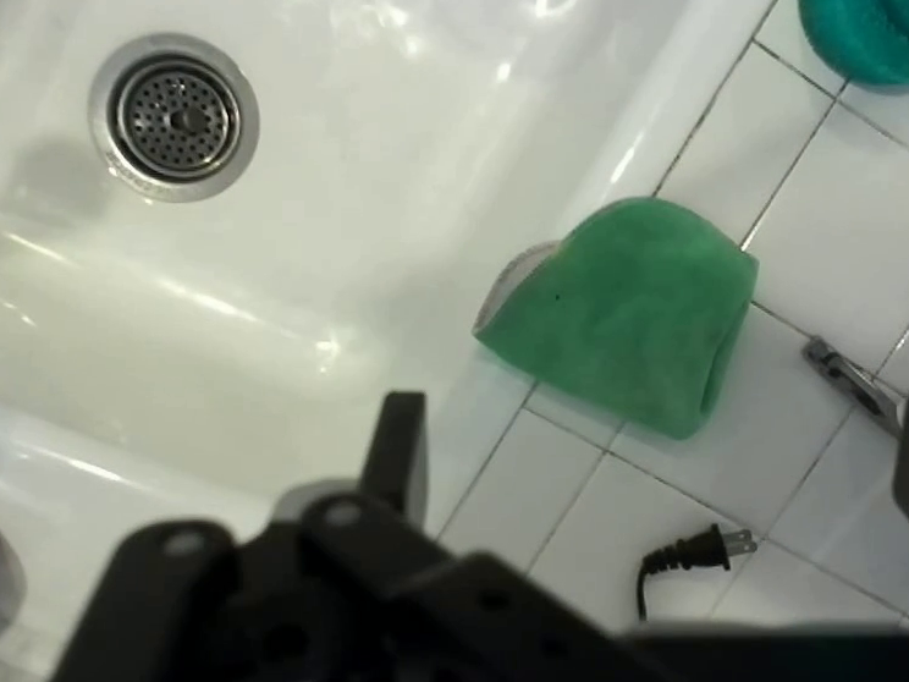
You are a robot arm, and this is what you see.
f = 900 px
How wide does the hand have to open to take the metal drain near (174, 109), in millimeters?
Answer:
110 millimeters
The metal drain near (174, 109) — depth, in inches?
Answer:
Its depth is about 24.6 inches.
